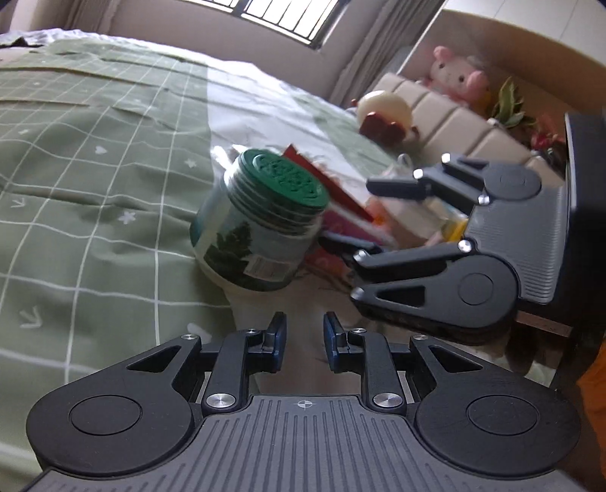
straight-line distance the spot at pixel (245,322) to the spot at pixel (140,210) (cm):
11.8
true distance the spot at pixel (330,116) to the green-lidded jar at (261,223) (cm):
87.1
